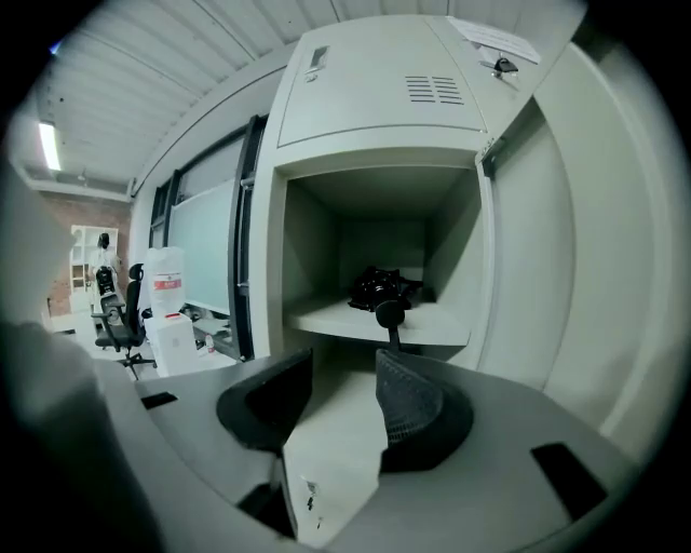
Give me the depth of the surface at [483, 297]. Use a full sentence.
The estimated depth of the surface at [483, 297] from the camera is 13.4 centimeters.
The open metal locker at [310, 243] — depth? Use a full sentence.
The image puts the open metal locker at [310, 243] at a depth of 36.4 centimeters.
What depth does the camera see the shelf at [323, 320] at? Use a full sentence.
Relative to the camera, the shelf at [323, 320] sits at a depth of 23.7 centimeters.
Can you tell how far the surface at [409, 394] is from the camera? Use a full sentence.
The z-distance from the camera to the surface at [409, 394] is 6.2 centimeters.
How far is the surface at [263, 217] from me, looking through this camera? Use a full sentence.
The z-distance from the camera to the surface at [263, 217] is 18.9 centimeters.
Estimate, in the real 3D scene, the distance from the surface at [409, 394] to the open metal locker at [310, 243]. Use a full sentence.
Measured point to point, the surface at [409, 394] and the open metal locker at [310, 243] are 34.6 centimeters apart.
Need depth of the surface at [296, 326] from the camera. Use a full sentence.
The range from the camera to the surface at [296, 326] is 24.6 centimeters.
